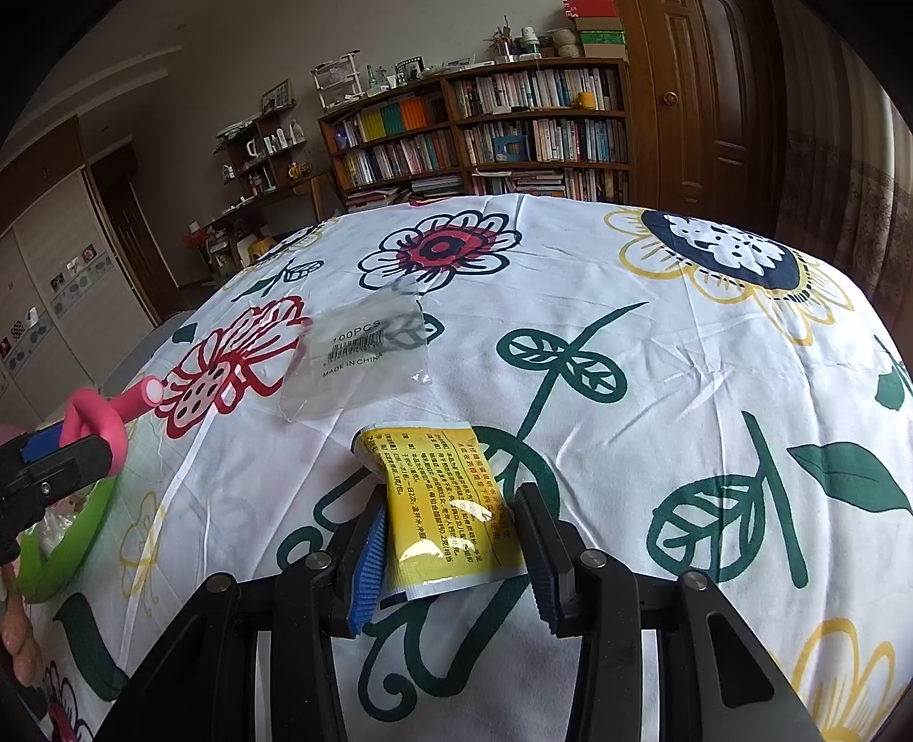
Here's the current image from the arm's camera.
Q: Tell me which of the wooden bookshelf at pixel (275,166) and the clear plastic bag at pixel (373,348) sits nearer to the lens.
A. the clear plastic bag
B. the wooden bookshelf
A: A
